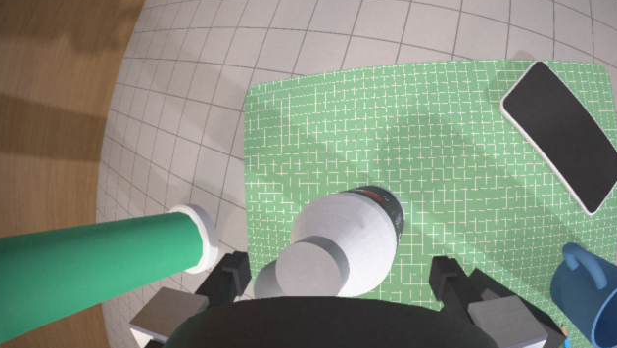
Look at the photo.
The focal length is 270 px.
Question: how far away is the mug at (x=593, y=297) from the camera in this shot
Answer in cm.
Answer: The camera is 11 centimetres from the mug at (x=593, y=297).

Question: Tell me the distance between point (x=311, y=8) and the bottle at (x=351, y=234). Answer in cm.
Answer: ~26 centimetres

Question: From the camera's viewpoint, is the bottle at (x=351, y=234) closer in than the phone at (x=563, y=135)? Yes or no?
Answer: Yes

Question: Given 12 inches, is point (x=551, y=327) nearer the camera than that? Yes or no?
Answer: Yes

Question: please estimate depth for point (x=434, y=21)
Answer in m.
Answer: I'd say 0.22 metres.

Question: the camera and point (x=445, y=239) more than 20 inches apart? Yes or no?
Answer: No

